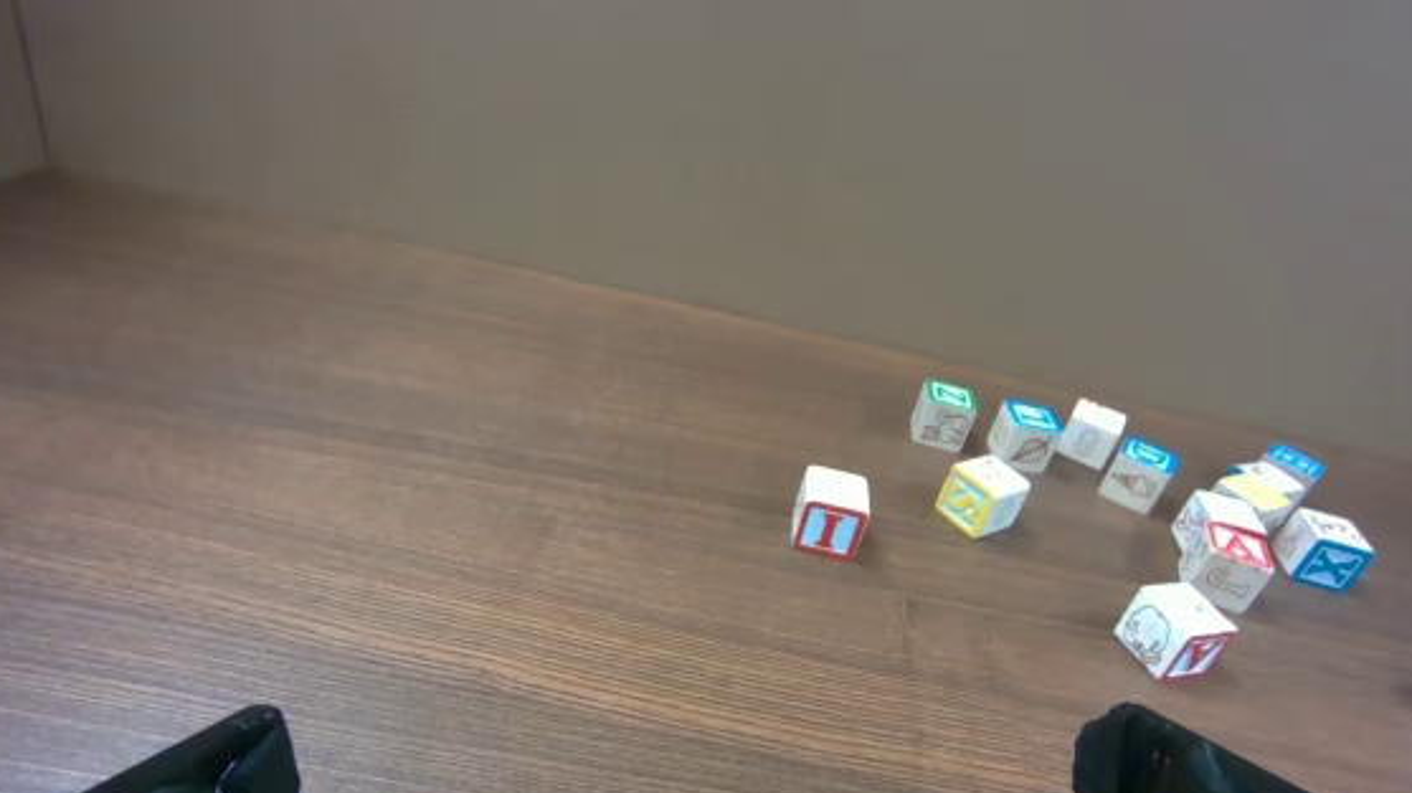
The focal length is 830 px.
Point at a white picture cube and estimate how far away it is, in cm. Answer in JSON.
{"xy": [1322, 545], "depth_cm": 44.2}
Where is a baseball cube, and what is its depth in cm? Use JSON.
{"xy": [979, 502], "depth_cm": 42.4}
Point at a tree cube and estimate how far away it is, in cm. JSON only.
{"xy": [1174, 632], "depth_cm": 35.3}
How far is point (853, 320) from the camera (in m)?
0.614
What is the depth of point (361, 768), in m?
0.257
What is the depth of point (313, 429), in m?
0.401
